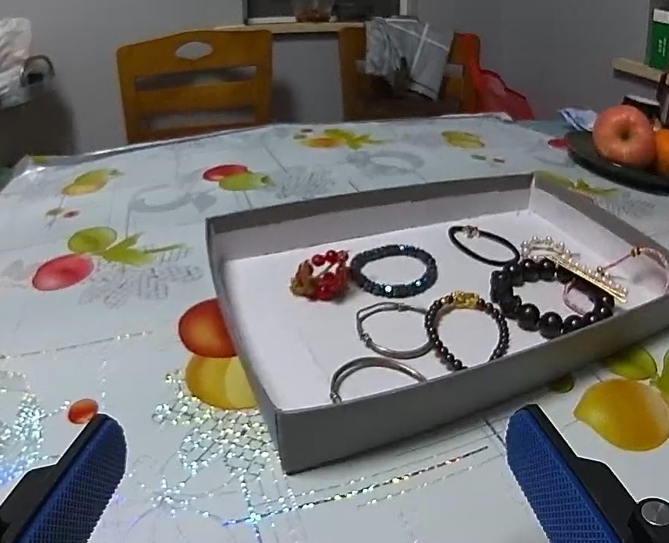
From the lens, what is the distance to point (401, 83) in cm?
125.7

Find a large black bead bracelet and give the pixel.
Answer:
(538, 293)

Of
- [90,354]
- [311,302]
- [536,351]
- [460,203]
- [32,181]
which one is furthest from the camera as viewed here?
[32,181]

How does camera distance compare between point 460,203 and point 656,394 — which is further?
point 460,203

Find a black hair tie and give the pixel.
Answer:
[480,242]

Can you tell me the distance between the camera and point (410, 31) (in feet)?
4.041

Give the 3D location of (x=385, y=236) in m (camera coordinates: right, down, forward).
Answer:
(0.039, -0.027, 0.368)

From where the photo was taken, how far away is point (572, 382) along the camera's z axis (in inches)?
9.06

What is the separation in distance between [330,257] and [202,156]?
0.350 metres

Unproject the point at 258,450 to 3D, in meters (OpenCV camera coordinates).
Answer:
(-0.033, 0.078, 0.196)

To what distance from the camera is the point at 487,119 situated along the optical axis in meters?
0.754

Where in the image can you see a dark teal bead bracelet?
(392, 270)

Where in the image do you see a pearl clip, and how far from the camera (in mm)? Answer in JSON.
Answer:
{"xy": [595, 279], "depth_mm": 290}

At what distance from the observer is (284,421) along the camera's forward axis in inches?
6.61

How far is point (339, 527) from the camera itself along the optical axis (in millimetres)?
164

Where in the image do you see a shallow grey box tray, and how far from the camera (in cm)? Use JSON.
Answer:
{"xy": [363, 436], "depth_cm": 18.7}

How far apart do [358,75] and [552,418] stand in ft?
3.938

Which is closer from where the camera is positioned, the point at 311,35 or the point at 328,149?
the point at 328,149

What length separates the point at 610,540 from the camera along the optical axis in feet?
0.205

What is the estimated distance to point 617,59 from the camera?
1013mm

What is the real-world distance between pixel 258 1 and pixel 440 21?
1.959 ft

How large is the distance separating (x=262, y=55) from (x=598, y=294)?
110.8 cm
